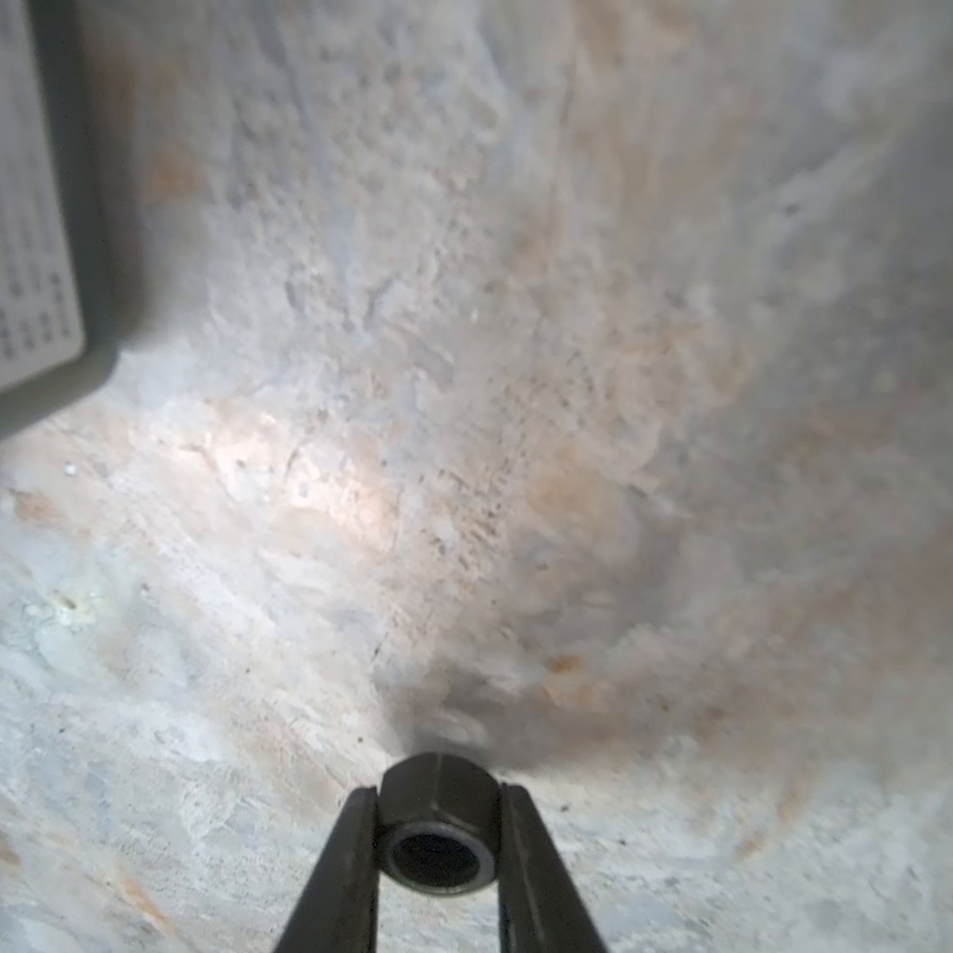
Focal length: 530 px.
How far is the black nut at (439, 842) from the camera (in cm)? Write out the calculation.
Actual size: about 2.3 cm
Edge pixels: (439, 753), (439, 894)
Apparent size = 894 - 753 = 141 px
Distance = focal length * actual size / apparent size = 530 * 2.3 / 141 = 8.6 cm
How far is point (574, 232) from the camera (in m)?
0.060
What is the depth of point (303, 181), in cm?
6.2
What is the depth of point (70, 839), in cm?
14.3
